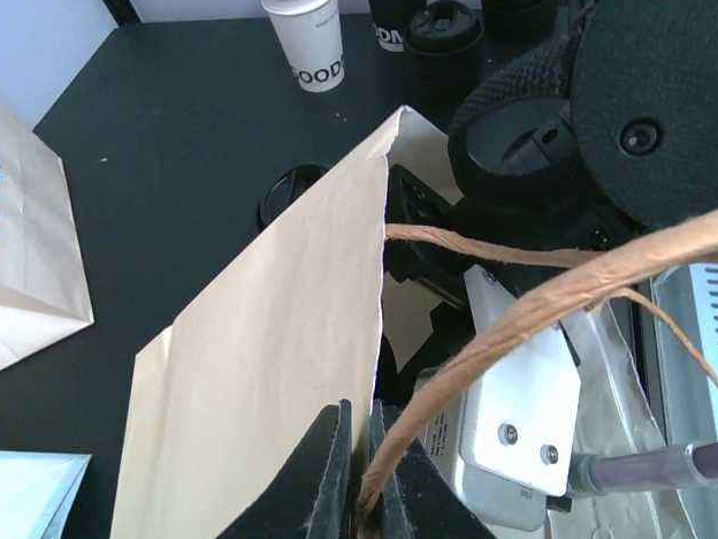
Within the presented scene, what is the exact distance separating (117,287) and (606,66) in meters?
0.486

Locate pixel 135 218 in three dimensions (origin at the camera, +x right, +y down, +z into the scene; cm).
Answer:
(-25.5, -5.8, 51.2)

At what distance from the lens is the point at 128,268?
474 mm

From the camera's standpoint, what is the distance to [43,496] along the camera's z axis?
335 mm

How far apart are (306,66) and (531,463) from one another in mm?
527

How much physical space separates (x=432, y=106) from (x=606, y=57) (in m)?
0.479

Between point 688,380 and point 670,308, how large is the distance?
2.39 inches

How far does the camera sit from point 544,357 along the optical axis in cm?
14.5

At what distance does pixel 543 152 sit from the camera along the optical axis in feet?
0.494

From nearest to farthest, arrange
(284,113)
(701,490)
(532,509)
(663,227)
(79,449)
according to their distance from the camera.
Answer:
(663,227) < (532,509) < (701,490) < (79,449) < (284,113)

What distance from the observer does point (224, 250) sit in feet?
1.531

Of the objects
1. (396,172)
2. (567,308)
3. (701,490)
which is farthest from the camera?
(701,490)

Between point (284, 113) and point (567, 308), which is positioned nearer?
point (567, 308)

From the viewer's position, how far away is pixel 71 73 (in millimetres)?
726

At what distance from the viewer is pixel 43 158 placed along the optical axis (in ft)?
1.754

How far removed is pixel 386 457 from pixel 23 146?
1.966ft

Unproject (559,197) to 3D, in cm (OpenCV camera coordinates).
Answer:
(6.6, -2.4, 14.7)

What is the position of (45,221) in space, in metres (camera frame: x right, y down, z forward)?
(-0.325, -0.050, 0.462)

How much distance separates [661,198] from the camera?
0.081 metres

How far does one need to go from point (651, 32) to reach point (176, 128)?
1.984 ft

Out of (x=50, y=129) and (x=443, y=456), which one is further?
(x=50, y=129)

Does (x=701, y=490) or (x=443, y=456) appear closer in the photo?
(x=443, y=456)

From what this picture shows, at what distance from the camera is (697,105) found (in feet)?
0.246
